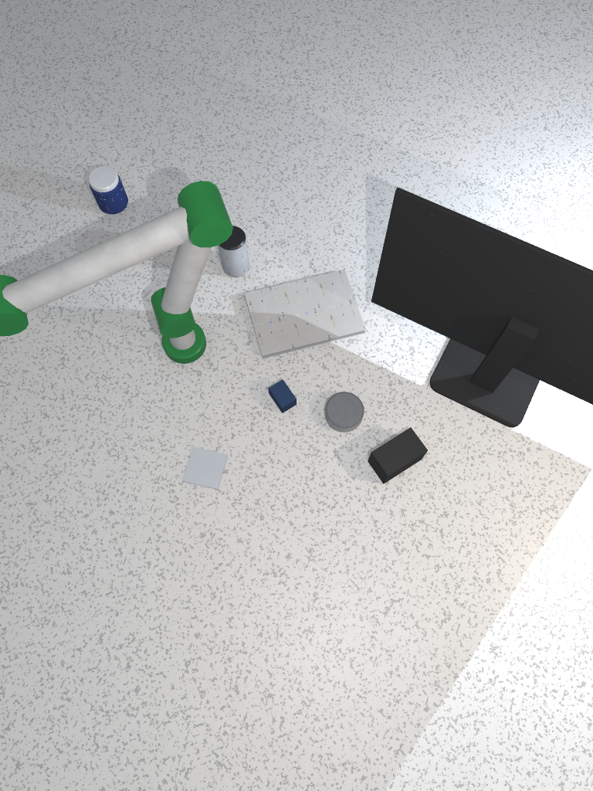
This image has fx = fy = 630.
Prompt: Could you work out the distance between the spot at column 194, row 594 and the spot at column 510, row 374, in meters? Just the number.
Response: 0.84

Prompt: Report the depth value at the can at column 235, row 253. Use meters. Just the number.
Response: 1.44

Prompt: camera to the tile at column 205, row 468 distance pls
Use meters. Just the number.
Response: 1.36

